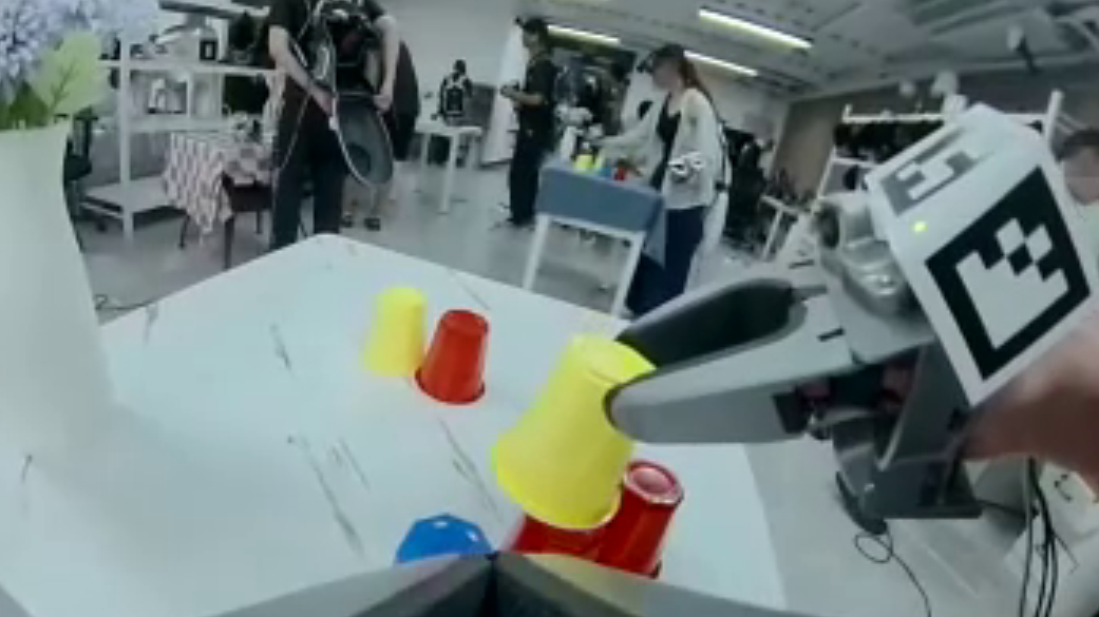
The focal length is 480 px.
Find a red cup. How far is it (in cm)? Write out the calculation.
Position in the image: (451, 374)
Opposite edges: (448, 399), (455, 311)
Size in pixels = √((455 − 448)² + (399 − 311)²) = 88 px
Real size ≈ 8.8 cm
Distance = focal length × real size / size in pixels = 480 × 8.8 / 88 = 48.0 cm
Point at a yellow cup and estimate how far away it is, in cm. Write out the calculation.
Position in the image: (565, 454)
Opposite edges: (522, 415), (632, 447)
Size in pixels = √((632 − 522)² + (447 − 415)²) = 115 px
Real size ≈ 5.4 cm
Distance = focal length × real size / size in pixels = 480 × 5.4 / 115 = 22.5 cm
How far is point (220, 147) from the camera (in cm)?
194.3
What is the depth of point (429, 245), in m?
3.286
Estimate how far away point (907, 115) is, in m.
2.835
